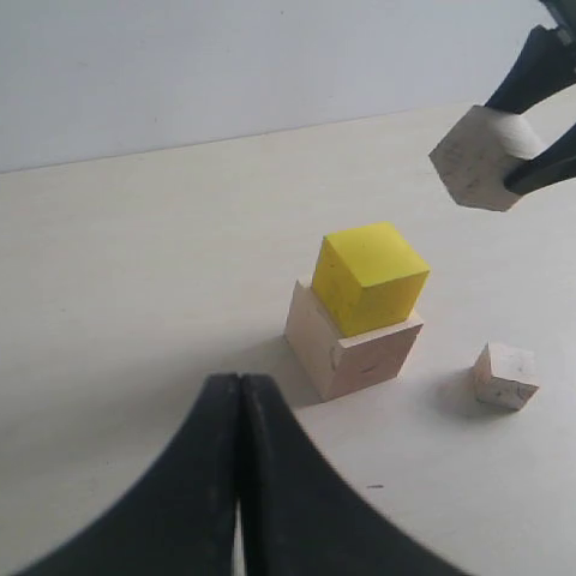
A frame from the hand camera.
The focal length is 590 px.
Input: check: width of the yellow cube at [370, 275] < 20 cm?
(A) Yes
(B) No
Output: A
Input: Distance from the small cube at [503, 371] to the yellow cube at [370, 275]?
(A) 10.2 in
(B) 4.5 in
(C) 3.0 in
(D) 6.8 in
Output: D
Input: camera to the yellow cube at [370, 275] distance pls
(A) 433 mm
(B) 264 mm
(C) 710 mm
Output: A
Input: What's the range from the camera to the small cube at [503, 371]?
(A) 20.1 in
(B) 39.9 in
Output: A
